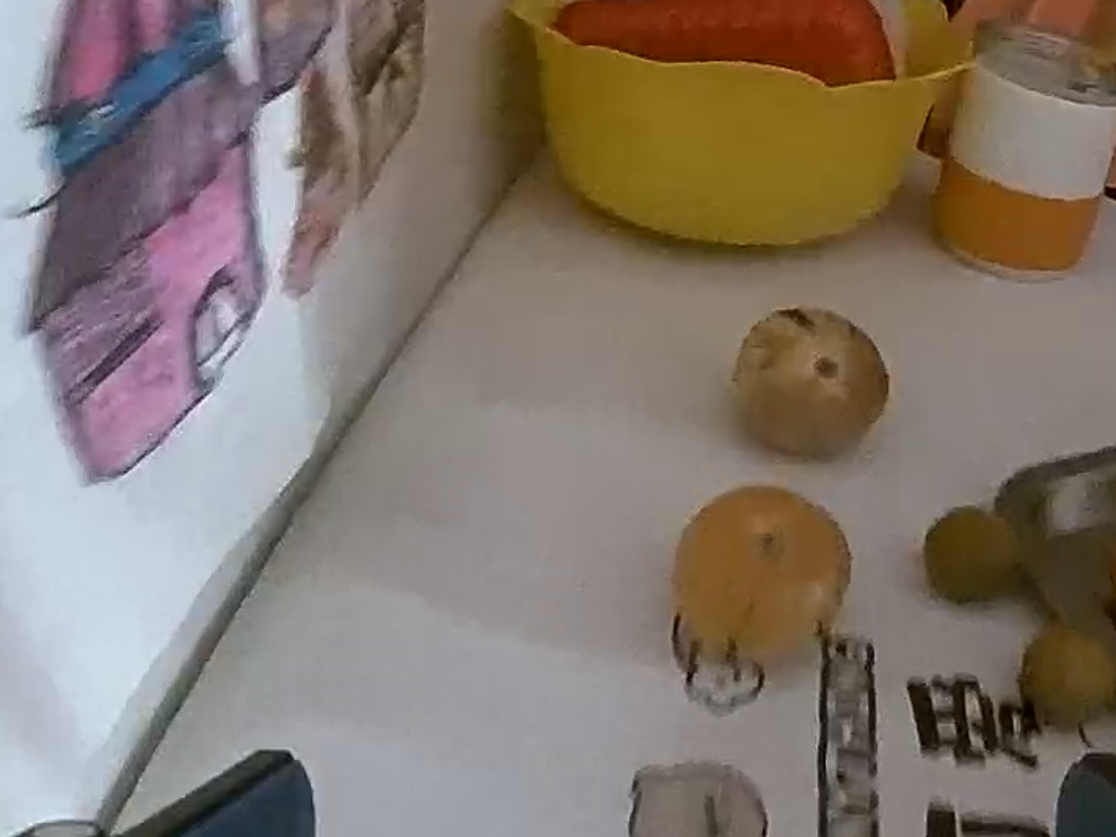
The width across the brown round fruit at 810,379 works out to 5.1 cm.
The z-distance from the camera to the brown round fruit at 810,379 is 37.2 cm.
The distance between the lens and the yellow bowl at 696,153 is 45.4 cm.
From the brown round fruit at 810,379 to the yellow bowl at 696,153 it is 13.3 cm.
